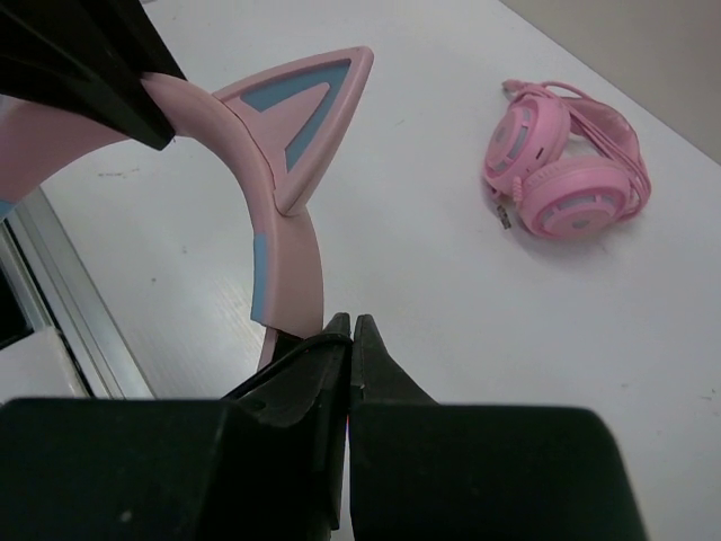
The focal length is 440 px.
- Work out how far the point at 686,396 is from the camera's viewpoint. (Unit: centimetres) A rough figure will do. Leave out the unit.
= 41
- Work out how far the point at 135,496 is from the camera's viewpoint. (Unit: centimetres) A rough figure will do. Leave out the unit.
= 3
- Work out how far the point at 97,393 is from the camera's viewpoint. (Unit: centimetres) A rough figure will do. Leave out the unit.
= 36
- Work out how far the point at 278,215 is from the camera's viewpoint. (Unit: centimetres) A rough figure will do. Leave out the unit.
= 12
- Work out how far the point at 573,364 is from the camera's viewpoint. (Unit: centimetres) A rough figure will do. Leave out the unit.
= 42
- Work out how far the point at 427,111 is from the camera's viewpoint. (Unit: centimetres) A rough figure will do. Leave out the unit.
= 56
